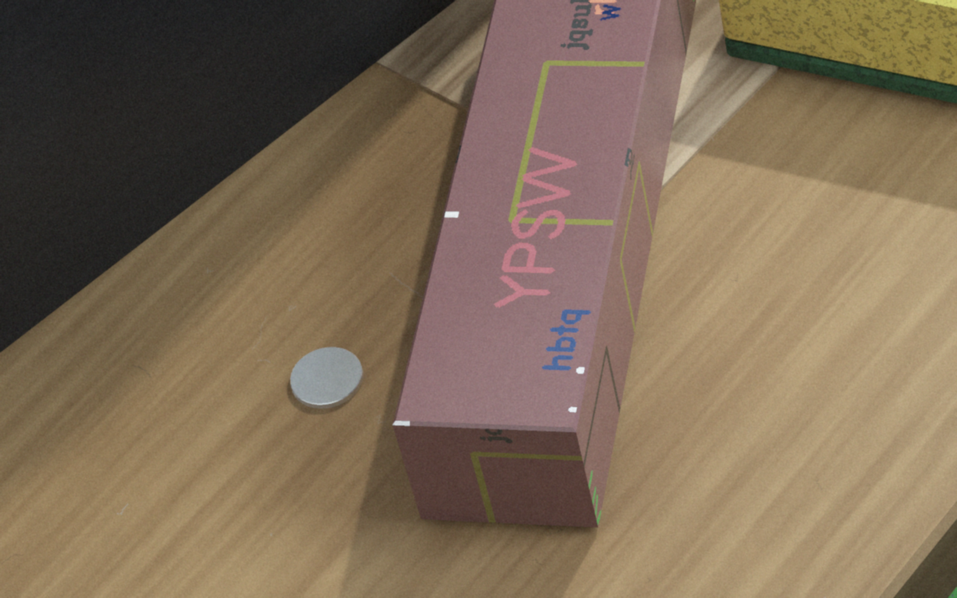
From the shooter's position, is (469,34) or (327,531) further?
(469,34)

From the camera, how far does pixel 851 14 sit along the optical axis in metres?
0.84

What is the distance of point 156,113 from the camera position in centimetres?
84.1

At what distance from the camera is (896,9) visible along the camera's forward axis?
2.715ft

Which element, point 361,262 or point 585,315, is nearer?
point 585,315

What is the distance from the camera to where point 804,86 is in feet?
2.83

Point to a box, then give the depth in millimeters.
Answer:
(542, 261), 783 millimeters

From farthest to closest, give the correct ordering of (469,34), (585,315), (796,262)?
(469,34), (796,262), (585,315)

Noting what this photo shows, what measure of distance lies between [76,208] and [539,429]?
6.14 inches

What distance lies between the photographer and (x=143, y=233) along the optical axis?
2.825ft

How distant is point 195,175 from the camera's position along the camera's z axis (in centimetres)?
86.4

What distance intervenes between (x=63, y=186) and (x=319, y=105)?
0.09 meters

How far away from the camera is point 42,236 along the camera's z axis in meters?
0.83

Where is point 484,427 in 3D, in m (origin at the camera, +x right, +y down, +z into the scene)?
(0.001, 0.030, 0.754)

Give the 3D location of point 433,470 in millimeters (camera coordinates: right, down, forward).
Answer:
(-11, 41, 770)

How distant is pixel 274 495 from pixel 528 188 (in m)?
0.10

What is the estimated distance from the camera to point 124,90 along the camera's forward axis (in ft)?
2.72

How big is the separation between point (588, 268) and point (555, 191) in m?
0.03
